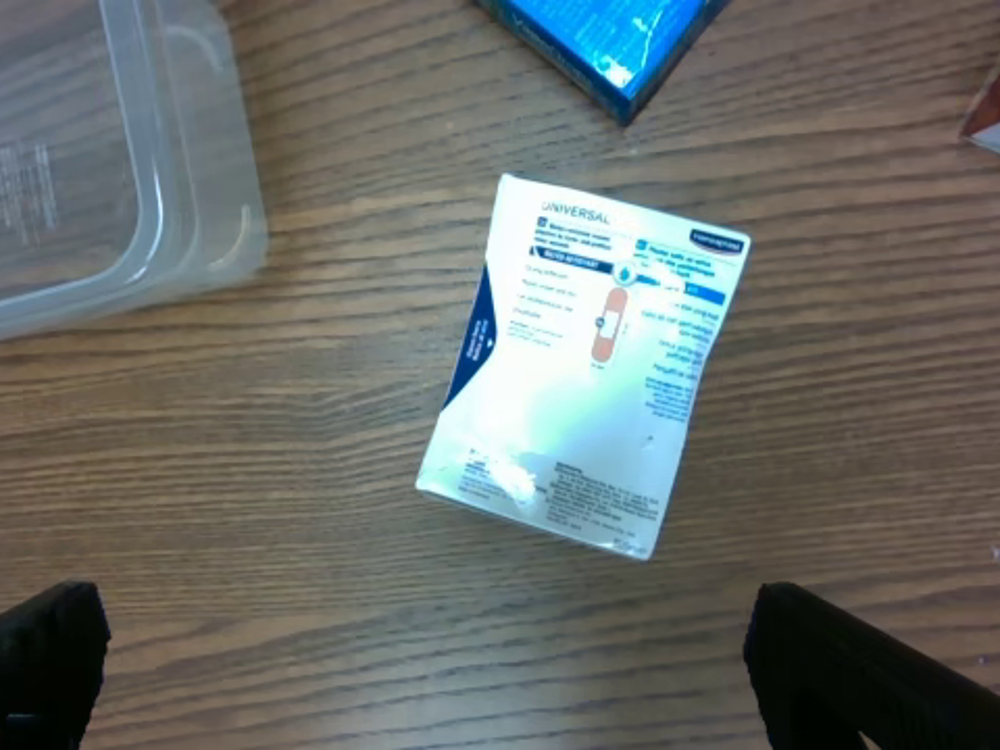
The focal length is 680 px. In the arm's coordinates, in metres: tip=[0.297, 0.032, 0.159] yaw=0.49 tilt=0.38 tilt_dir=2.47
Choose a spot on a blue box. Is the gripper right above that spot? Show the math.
Blue box: at (615, 42)
Where the gripper would land: (480, 447)
Error right in the image ≈ 0.042 m
Error up in the image ≈ 0.130 m
Image right, in the arm's axes = (cos(yaw), sin(yaw)) = (cos(0.49), sin(0.49)) = (0.882, 0.471)
Image up, in the arm's axes = (-sin(yaw), cos(yaw)) = (-0.471, 0.882)
Move = error right × image right + error up × image up = 0.042 × (0.882, 0.471) + 0.130 × (-0.471, 0.882) = (-0.024, 0.134) m
New position = tip + move = (0.297, 0.032) + (-0.024, 0.134) = (0.273, 0.166) m
Distance to move = √((-0.024)² + 0.134²) = 0.136 m
Lined up (within 0.02 m)? 0.136 ≥ 0.02, so no
